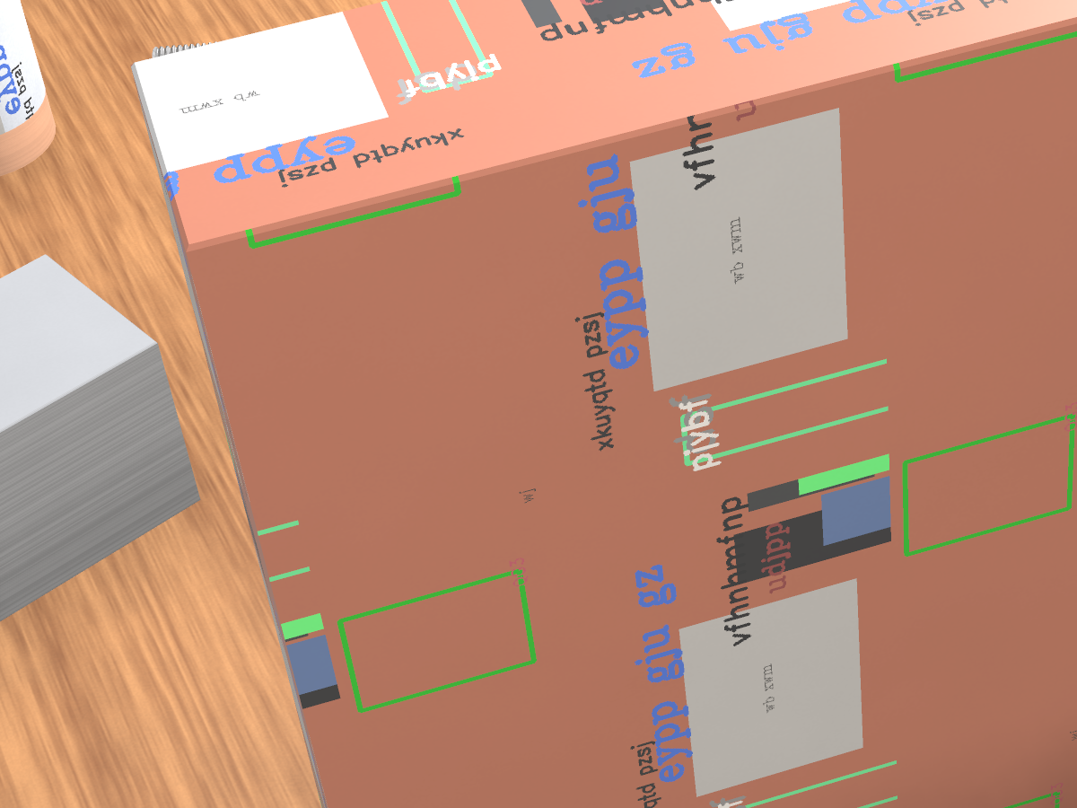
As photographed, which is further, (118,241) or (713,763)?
(118,241)

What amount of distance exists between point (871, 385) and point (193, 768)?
223mm

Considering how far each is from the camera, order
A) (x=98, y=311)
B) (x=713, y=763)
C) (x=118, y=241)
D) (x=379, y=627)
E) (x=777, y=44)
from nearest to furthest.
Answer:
(x=777, y=44), (x=379, y=627), (x=713, y=763), (x=98, y=311), (x=118, y=241)

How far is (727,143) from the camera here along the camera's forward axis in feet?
1.374

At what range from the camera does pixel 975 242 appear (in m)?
0.448

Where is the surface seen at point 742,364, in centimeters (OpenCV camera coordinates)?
(3.7, -0.7, 45.0)

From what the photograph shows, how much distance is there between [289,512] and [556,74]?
0.092 meters

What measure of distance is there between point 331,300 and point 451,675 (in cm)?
9.6

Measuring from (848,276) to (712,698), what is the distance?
10.5 centimetres

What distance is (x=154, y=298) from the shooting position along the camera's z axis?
75.0cm

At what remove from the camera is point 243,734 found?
61.0 cm

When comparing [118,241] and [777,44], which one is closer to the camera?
[777,44]

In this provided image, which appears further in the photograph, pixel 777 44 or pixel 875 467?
pixel 875 467

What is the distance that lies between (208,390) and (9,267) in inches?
3.88

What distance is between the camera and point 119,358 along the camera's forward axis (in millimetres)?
637

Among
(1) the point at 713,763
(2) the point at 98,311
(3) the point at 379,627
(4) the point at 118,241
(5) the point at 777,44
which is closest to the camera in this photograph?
(5) the point at 777,44

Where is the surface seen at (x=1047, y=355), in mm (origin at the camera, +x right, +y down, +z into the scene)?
(97, -9, 471)

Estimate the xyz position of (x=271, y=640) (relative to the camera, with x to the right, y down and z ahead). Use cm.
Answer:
(-6.9, 6.1, 63.3)

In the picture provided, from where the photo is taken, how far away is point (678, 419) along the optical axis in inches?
17.89

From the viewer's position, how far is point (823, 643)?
0.503 m

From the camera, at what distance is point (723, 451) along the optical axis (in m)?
0.463

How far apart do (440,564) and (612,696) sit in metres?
0.057

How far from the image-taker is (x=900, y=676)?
516 mm
